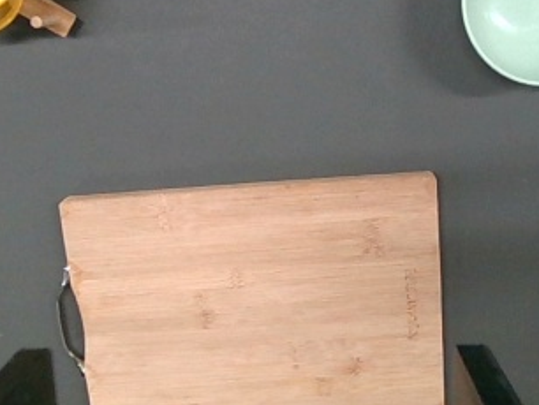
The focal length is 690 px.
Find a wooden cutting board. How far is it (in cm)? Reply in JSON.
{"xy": [252, 309], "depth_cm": 61.6}
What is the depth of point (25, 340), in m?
0.64
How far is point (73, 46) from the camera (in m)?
0.58
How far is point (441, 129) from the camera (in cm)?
59.6
